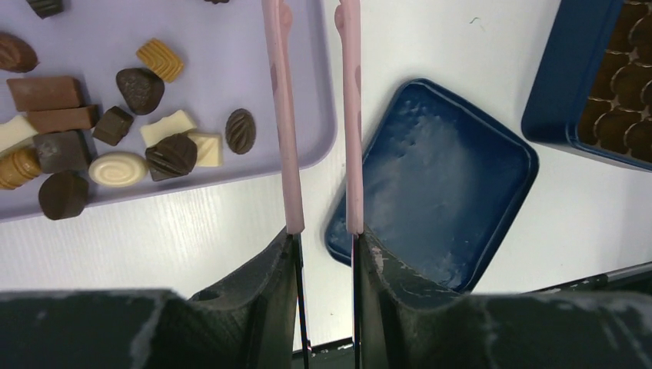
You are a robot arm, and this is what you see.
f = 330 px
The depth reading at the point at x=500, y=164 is 345 mm.
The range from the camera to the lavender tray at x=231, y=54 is 257 mm.
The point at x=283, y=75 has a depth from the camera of 114 mm.
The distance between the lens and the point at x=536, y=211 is 376 mm.
